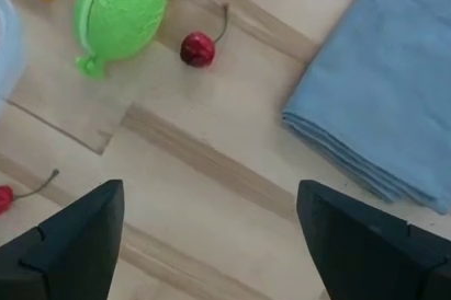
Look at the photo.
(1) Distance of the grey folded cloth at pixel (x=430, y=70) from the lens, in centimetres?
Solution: approximately 24.6 cm
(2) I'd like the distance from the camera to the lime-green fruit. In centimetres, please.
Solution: approximately 20.4 cm
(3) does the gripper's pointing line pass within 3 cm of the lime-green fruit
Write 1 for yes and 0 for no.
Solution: 0
